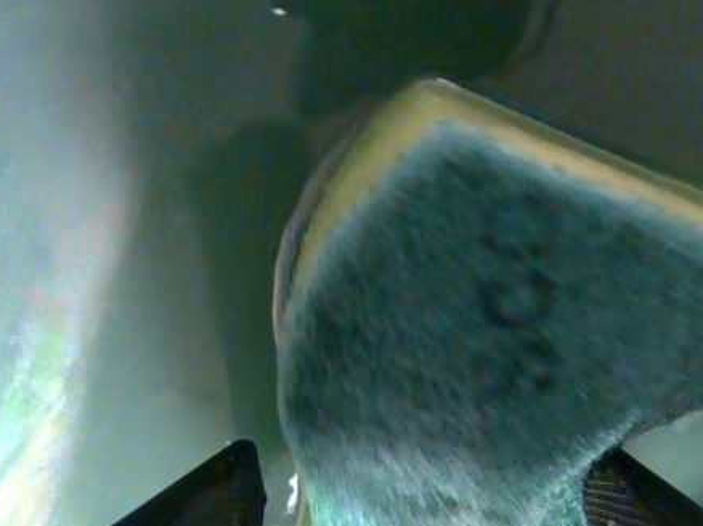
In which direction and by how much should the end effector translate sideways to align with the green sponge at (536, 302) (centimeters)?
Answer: Right by 1.7 centimeters.
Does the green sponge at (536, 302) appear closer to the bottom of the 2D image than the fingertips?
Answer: No.
